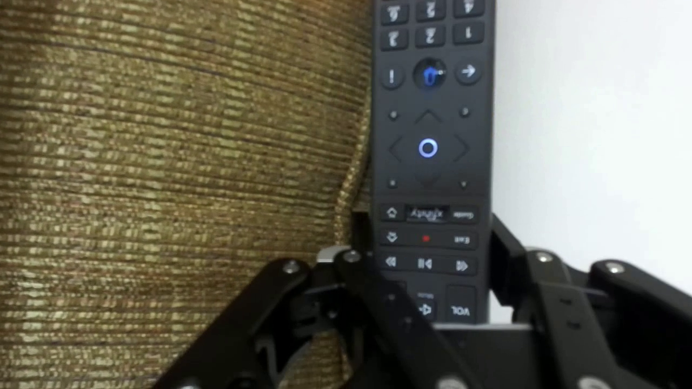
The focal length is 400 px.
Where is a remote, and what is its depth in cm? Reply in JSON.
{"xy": [433, 34], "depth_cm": 13.3}
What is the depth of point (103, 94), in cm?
13.0
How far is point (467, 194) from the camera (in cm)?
13.3
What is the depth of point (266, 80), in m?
0.147
